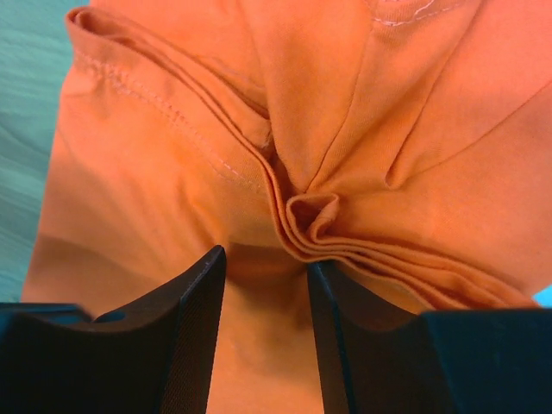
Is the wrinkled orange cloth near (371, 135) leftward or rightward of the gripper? right
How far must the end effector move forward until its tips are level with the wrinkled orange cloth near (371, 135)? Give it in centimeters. 1.8
